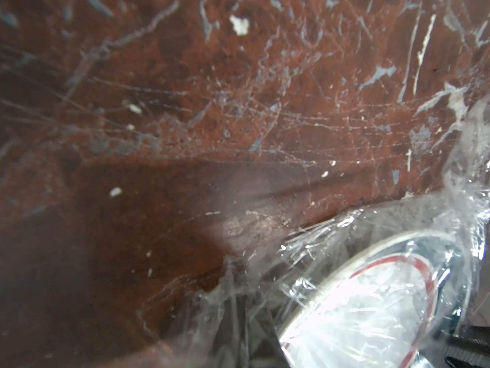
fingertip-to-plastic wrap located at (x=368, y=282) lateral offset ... right 7 cm
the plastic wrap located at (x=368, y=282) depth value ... 12 cm
